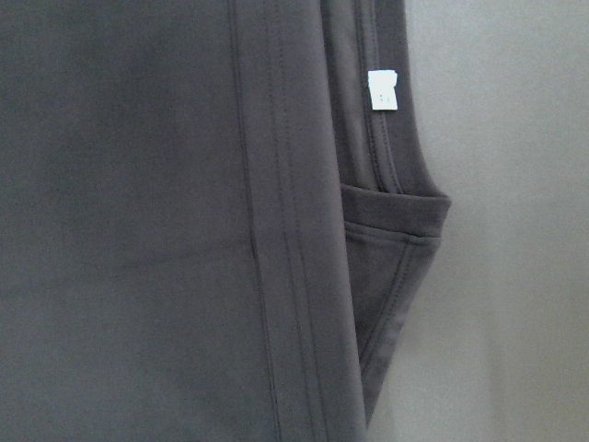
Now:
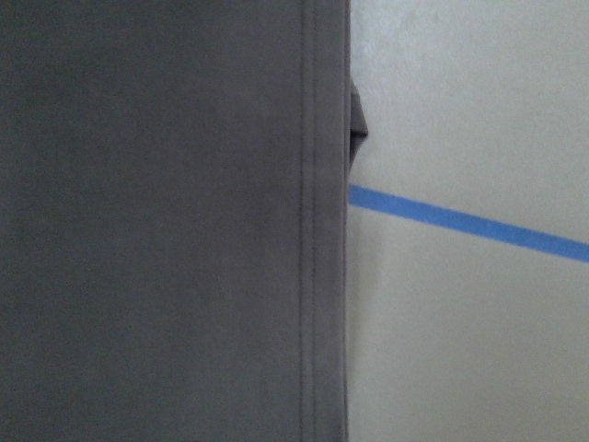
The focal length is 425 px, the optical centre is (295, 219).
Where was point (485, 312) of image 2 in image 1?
out of view
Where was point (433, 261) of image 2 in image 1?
out of view
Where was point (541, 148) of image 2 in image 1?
out of view
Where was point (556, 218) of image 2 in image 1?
out of view
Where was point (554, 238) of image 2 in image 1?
out of view
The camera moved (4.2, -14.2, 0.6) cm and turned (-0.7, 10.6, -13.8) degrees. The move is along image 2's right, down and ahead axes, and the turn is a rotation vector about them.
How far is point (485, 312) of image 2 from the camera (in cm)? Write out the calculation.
Same point in image 1: out of view, so can't triangulate
Depth by eye ≈ 22.3 cm
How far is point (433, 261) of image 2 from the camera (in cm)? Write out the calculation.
Same point in image 1: out of view, so can't triangulate
Depth by eye ≈ 21.8 cm
